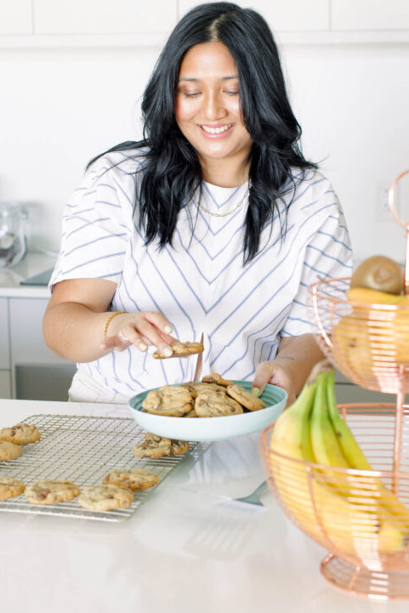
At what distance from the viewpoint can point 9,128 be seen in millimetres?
3133

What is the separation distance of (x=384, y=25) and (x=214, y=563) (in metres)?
1.97

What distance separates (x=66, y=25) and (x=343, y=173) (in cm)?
100

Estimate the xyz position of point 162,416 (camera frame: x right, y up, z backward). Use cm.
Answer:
(-5, -14, -114)

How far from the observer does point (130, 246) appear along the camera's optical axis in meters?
1.74

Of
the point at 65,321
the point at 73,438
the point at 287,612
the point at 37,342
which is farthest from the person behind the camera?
the point at 37,342

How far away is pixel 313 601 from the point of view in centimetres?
87

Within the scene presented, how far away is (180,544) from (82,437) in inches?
14.1

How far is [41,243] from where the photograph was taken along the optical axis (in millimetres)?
3175

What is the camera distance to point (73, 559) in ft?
3.14

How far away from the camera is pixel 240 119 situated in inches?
65.3

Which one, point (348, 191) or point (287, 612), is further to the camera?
point (348, 191)

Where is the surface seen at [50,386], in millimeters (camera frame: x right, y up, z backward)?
(-458, -237, -2692)

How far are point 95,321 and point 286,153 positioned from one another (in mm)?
519

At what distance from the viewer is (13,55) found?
10.1 ft

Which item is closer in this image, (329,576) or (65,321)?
(329,576)

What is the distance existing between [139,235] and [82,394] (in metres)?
0.34

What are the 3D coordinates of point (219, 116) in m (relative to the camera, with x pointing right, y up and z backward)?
(0.03, 0.35, -1.63)

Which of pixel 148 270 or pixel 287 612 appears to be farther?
pixel 148 270

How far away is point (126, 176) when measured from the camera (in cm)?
177

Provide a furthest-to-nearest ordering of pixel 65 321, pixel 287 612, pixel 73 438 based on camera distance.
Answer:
pixel 65 321, pixel 73 438, pixel 287 612

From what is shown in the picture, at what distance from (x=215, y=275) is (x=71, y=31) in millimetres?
1273

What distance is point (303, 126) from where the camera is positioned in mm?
2967
